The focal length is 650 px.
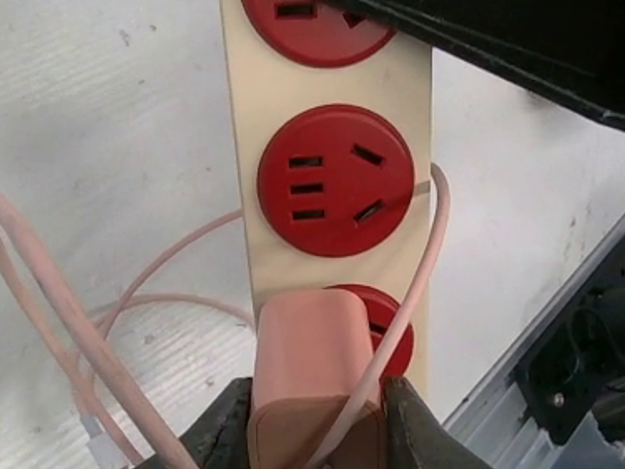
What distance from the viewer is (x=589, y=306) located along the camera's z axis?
45.4 cm

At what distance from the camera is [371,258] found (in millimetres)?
158

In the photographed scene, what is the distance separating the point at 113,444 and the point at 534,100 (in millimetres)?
378

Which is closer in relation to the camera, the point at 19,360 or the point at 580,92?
the point at 580,92

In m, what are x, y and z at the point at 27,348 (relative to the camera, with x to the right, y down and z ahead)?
(-0.113, 0.045, 0.262)

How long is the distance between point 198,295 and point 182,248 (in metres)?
0.023

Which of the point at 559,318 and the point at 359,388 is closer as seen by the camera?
the point at 359,388

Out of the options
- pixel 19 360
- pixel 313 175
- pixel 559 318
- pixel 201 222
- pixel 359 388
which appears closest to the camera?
pixel 359 388

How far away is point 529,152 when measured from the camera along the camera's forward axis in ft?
1.530

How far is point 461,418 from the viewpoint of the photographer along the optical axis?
0.392m

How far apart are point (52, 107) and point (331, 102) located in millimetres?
181

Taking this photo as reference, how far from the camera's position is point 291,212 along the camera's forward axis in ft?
0.486

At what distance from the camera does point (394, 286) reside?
6.37 inches

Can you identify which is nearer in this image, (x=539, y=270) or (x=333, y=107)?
(x=333, y=107)

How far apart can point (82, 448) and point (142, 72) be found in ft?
0.546

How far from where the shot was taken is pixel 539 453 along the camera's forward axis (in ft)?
1.405

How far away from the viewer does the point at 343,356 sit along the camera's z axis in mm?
132

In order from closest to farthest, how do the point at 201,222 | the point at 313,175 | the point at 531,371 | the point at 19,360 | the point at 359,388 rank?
the point at 359,388
the point at 313,175
the point at 19,360
the point at 201,222
the point at 531,371

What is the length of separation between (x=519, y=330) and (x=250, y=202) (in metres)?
0.335

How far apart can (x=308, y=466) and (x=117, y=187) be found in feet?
0.659

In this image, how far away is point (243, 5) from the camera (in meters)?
0.134

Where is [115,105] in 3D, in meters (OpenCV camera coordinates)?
(-0.086, -0.056, 0.296)

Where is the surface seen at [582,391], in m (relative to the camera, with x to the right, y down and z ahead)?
(0.194, 0.113, 0.445)
